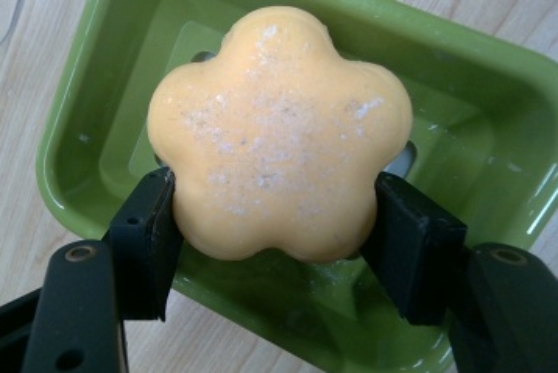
Planning a pinch grasp: is the flower-shaped orange soap narrower than the 100mm finger gap? (yes/no) yes
Length of the straight line joining the flower-shaped orange soap @ [279, 119] and the green soap dish @ [487, 89]? Roughly is fine. 58mm
